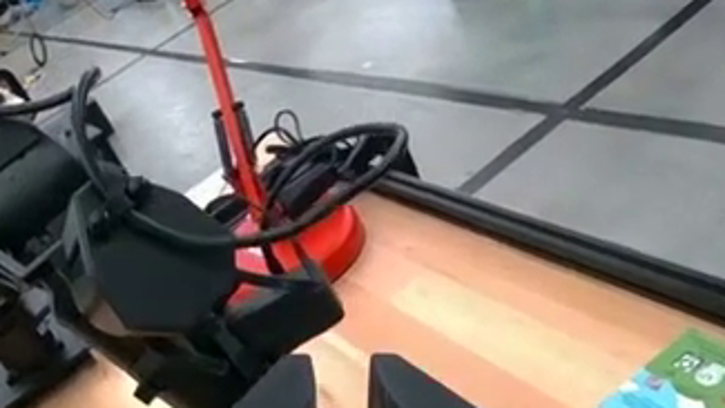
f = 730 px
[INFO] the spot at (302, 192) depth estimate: 69 cm.
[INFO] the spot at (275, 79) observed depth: 376 cm.
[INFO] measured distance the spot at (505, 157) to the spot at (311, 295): 201 cm.
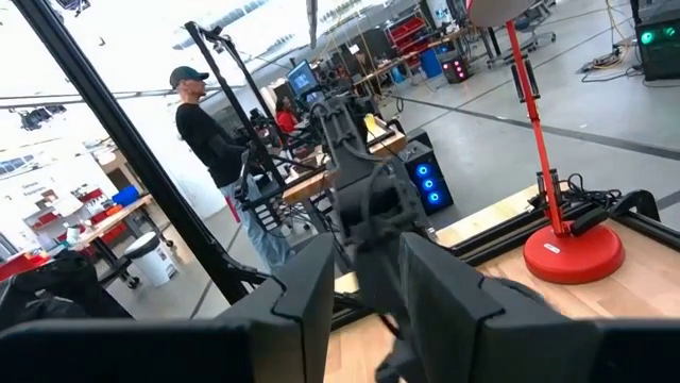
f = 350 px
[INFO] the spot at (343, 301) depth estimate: 73 cm.
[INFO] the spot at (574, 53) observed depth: 455 cm.
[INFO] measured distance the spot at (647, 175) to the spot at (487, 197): 90 cm.
